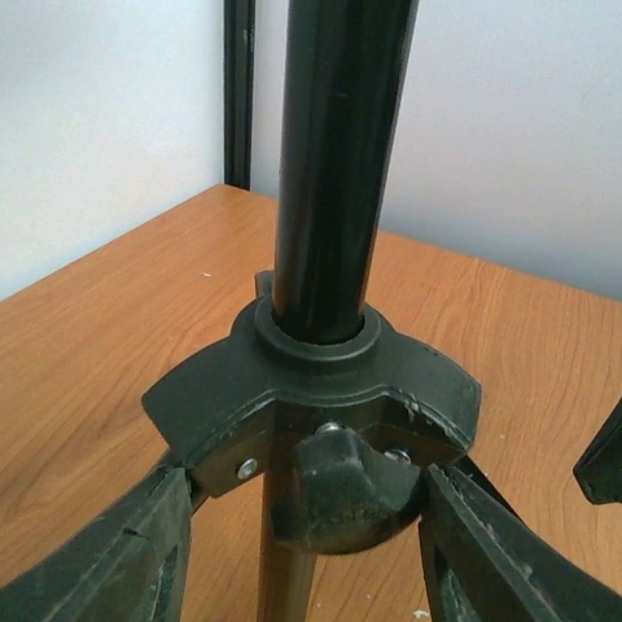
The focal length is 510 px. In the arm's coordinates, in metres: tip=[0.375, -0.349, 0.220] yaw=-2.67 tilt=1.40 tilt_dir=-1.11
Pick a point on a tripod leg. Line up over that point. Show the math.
Tripod leg: at (285, 573)
Where the gripper would land: (304, 498)
Gap right in the picture: about -0.001 m
Gap up in the picture: about 0.024 m, after correcting for the viewing angle (in raw pixels, the point is below the landing spot)
Picture right, in the arm's axes = (cos(yaw), sin(yaw)) = (cos(-2.67), sin(-2.67)) = (-0.891, -0.454)
Picture up, in the arm's axes = (-sin(yaw), cos(yaw)) = (0.454, -0.891)
Move = gap right * picture right + gap up * picture up = -0.001 * (-0.891, -0.454) + 0.024 * (0.454, -0.891) = (0.012, -0.021) m
Goal = tip + move = (0.375, -0.349) + (0.012, -0.021) = (0.387, -0.370) m
Distance to move = sqrt(0.012^2 + (-0.021)^2) = 0.024 m
Lined up to begin with (within 0.02 m)? 0.024 >= 0.02, so no
